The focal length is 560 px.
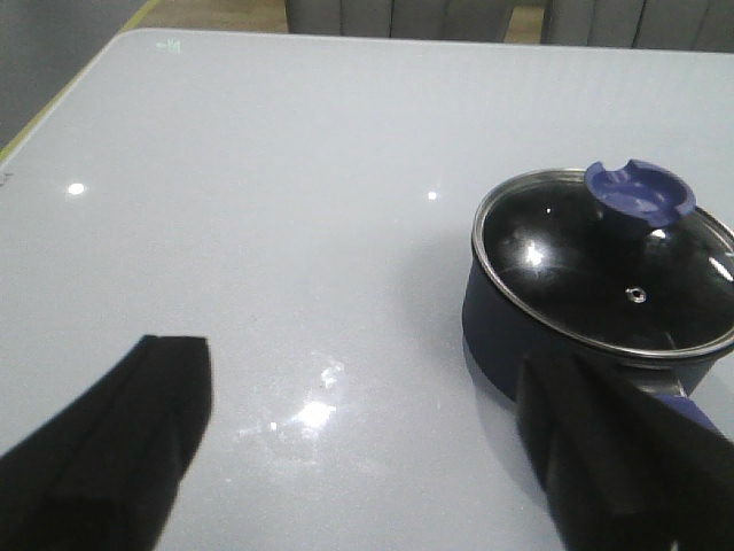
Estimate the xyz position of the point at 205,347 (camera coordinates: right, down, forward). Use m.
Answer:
(-0.029, 0.018, 0.102)

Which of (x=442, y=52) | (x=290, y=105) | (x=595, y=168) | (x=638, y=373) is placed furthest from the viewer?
(x=442, y=52)

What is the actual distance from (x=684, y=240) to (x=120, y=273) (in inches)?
15.95

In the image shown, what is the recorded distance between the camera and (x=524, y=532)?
317 millimetres

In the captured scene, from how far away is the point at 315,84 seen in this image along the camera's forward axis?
713 millimetres

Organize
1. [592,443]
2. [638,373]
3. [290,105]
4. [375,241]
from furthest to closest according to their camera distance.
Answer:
[290,105], [375,241], [638,373], [592,443]

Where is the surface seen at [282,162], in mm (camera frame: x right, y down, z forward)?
(-88, -90, 580)

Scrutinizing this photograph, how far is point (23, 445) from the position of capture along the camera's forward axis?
0.073 m

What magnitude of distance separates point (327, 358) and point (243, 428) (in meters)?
0.074

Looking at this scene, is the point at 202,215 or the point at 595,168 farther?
the point at 202,215

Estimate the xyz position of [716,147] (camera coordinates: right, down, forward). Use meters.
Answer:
(0.391, -0.115, 0.637)

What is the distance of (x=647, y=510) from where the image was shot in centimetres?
7.2

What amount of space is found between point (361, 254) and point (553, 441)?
393 millimetres

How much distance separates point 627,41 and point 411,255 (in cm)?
105.9

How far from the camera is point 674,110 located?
27.56 inches

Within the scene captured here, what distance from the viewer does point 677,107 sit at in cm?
70.8

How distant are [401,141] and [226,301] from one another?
28.5 centimetres

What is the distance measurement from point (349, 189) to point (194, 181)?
0.151 metres

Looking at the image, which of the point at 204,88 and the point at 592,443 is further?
the point at 204,88

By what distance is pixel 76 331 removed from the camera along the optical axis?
0.407 m

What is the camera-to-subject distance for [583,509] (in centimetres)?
8.0

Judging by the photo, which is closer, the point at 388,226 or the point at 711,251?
the point at 711,251

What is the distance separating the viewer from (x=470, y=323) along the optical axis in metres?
0.388
